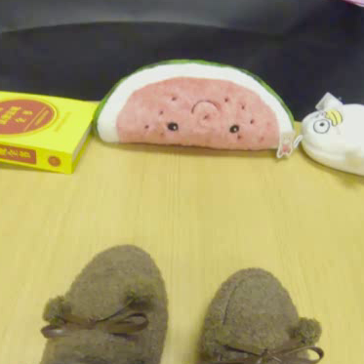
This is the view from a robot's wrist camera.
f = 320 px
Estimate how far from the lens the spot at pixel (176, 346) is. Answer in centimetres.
21.1 cm.
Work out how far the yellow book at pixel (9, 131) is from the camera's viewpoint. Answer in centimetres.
38.8 cm.
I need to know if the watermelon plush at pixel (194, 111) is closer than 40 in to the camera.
Yes.
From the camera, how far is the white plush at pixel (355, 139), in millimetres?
454 mm.
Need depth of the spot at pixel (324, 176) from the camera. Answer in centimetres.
49.2 cm.
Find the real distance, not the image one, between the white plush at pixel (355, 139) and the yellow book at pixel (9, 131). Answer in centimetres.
52.5 cm.
